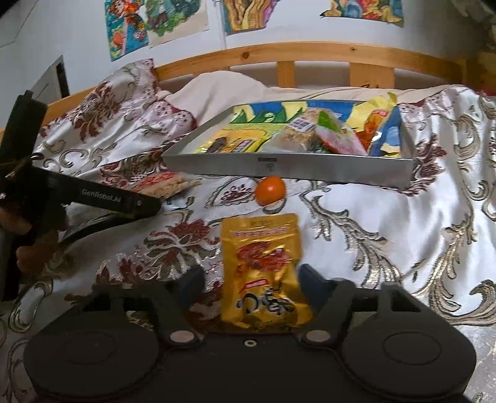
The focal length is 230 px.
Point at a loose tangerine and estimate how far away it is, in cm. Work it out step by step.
Location: (270, 190)
Edge pixels: (254, 196), (285, 184)
Size in pixels = √((285 − 254)² + (196 − 184)²) = 33 px
Physical size ≈ 3.4 cm
Distance from the camera = focal length × physical size / size in pixels = 230 × 3.4 / 33 = 23.7 cm
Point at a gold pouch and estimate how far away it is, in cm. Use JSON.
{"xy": [263, 273], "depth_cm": 15.5}
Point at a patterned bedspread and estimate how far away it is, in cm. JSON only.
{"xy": [387, 223], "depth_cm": 16.6}
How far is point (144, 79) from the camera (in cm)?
54.6
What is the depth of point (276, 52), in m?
0.493
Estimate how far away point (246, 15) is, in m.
0.492
